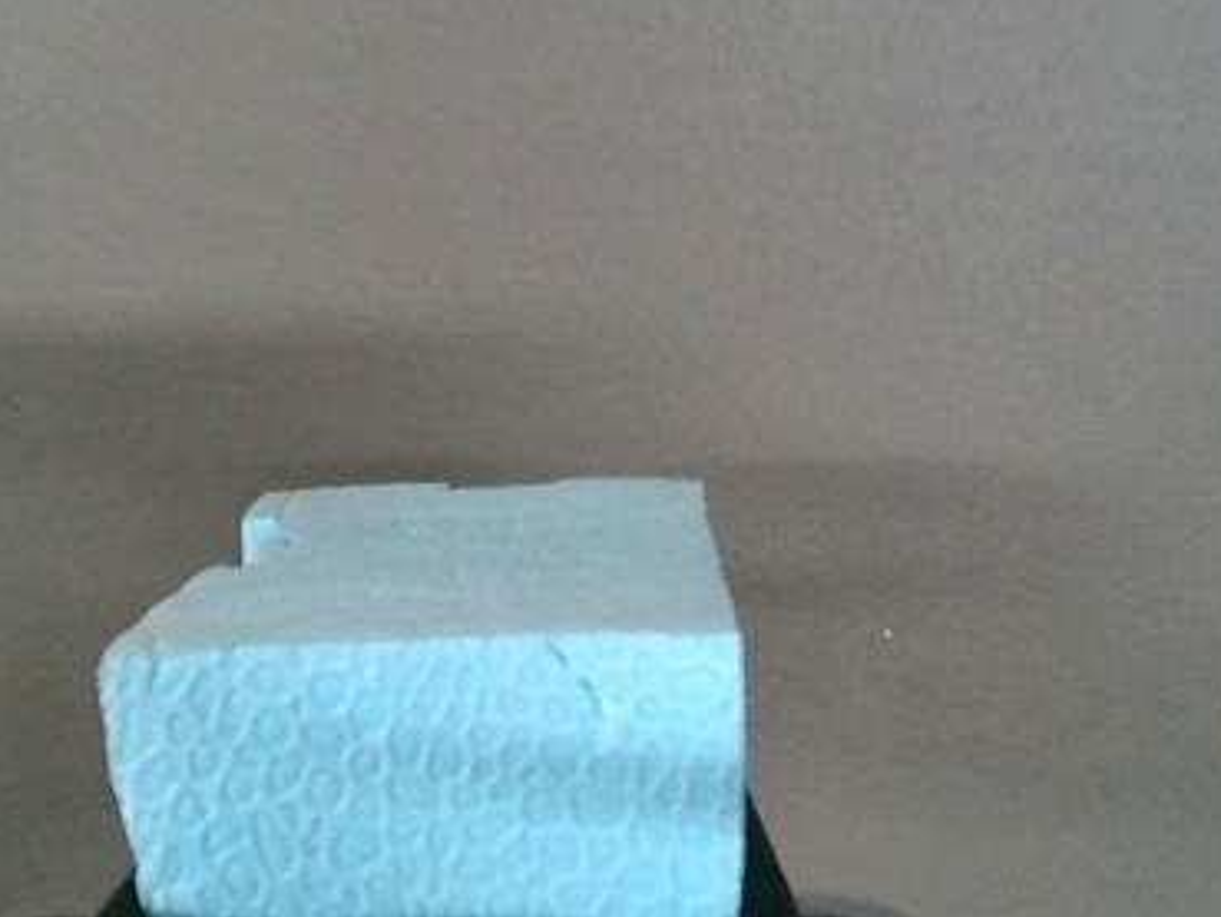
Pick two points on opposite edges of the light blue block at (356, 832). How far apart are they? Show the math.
Actual size ≈ 5.7 cm
Endpoints: (130, 832), (742, 832)
Apparent size = 742 - 130 = 612 px
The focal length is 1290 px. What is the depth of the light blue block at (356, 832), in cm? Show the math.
Distance from the camera = focal length × actual size / apparent size = 1290 × 5.7 / 612 = 12.0 cm
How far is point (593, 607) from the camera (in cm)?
12.2
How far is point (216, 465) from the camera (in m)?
0.265
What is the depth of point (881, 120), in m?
0.242
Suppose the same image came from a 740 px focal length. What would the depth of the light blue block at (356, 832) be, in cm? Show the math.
Distance from the camera = focal length × actual size / apparent size = 740 × 5.7 / 612 = 6.9 cm
